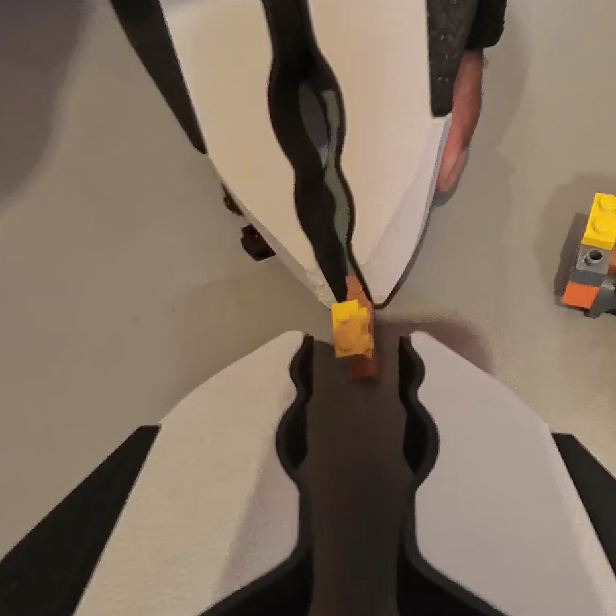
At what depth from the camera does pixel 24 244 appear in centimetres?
22.7

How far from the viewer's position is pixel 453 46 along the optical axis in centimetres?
12.0

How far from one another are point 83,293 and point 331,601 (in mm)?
143

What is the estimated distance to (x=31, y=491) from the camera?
19.2cm

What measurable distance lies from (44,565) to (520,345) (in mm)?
134

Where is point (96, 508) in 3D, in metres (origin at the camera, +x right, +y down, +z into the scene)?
(-0.031, 0.030, 0.078)

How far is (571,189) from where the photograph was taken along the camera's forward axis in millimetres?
167

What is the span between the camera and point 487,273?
0.546ft

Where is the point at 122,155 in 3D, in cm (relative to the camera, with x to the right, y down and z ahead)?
(-7.0, -5.5, 22.5)

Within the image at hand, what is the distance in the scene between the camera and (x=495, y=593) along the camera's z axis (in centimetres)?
6.2

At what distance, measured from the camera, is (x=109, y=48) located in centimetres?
24.4

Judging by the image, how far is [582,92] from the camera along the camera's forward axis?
6.91 inches

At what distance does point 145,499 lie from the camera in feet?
0.26

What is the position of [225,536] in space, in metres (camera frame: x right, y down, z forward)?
(-0.011, 0.033, 0.072)
